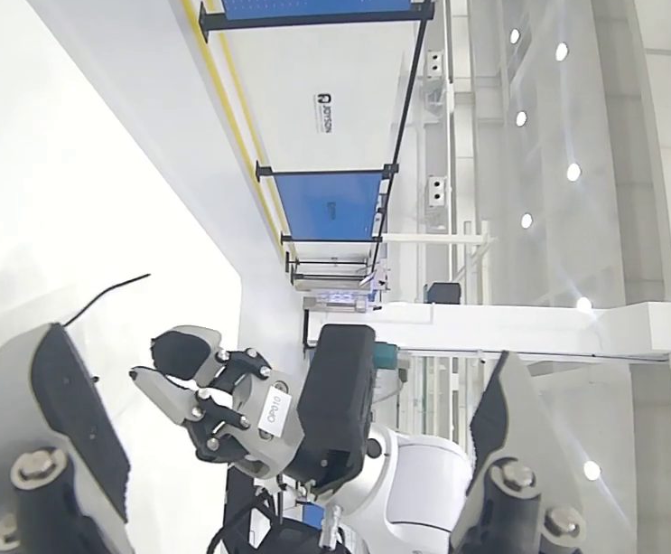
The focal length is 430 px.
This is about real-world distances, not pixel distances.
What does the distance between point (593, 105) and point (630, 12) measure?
2.770ft

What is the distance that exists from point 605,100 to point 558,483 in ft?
18.555

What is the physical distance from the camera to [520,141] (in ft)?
18.205

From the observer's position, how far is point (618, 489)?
13.860ft

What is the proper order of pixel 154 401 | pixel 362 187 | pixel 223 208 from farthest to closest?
pixel 362 187
pixel 223 208
pixel 154 401

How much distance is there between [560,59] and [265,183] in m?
3.675

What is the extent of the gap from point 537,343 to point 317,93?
324.8 cm

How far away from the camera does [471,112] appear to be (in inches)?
229.87

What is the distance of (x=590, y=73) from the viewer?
15.959 feet

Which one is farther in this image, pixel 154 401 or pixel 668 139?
pixel 668 139

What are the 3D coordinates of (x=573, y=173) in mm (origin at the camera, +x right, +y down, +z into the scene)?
(2485, -1068, 4944)

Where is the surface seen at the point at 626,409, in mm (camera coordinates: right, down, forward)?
(2911, 1329, 4405)

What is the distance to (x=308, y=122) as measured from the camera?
2.964 metres

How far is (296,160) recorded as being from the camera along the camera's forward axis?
3386mm

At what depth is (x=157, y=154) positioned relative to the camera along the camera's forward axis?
1834 millimetres

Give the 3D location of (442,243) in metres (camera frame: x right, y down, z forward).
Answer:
(1.339, -0.405, 5.754)

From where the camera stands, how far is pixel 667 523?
150.48 inches

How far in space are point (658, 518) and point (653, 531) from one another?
14.8 centimetres

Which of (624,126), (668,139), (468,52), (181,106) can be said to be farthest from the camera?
(468,52)

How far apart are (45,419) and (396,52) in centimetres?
266.5

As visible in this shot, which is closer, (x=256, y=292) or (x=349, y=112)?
(x=349, y=112)

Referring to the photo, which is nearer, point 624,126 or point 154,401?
point 154,401

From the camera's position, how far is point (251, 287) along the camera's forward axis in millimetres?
3633
